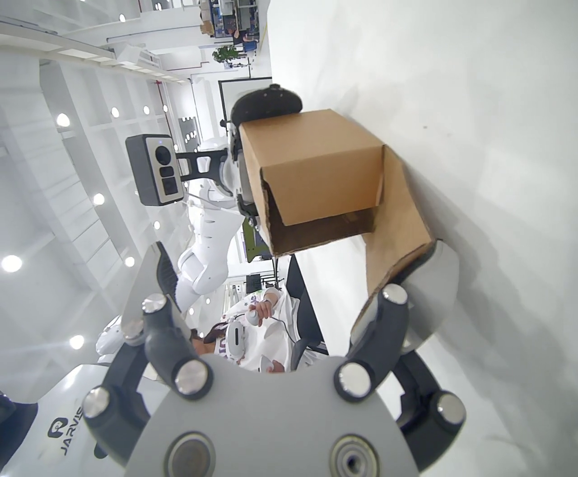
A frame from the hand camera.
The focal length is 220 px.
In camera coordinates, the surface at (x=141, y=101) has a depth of 5.168 metres.
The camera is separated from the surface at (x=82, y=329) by 3.639 metres.
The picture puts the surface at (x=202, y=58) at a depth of 4.880 metres.
